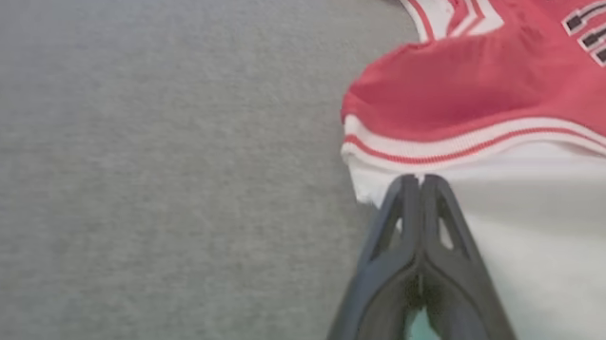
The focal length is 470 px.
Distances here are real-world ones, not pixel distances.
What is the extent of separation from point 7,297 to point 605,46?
260 mm

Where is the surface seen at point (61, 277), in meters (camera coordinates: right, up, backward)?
(-0.062, -0.028, -0.140)

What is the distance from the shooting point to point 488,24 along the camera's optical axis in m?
0.222

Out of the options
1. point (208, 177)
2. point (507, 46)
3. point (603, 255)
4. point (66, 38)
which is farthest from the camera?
point (66, 38)

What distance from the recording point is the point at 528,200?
0.126 meters

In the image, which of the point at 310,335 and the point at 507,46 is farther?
the point at 507,46

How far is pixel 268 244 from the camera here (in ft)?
0.476

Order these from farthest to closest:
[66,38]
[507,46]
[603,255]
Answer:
[66,38]
[507,46]
[603,255]

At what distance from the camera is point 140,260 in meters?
0.143

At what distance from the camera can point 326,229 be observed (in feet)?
0.487

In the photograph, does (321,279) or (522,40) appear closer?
(321,279)

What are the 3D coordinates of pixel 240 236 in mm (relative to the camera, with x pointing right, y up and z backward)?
(-18, -20, -147)

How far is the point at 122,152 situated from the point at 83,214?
0.086 ft

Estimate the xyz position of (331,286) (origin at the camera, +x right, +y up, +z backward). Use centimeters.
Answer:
(0.8, -3.3, -13.6)

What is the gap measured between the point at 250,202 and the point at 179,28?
11.5cm

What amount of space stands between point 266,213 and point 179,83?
0.076 m

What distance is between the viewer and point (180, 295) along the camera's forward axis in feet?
0.445

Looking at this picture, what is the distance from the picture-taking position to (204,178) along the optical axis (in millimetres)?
163

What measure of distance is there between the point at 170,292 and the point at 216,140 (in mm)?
59

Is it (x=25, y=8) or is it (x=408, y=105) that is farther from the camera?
(x=25, y=8)

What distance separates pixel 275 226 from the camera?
14.9cm

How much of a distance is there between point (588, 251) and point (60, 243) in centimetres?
15.0

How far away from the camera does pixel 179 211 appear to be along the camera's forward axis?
15.4 cm
